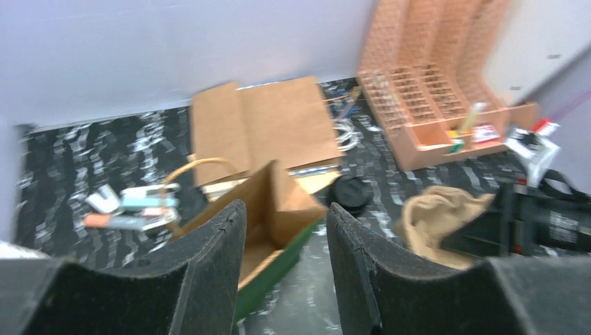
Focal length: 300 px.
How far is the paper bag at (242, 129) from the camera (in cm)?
66.4
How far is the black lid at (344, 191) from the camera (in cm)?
59.3
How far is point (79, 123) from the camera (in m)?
0.691
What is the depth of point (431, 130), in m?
0.670
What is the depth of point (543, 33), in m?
0.617
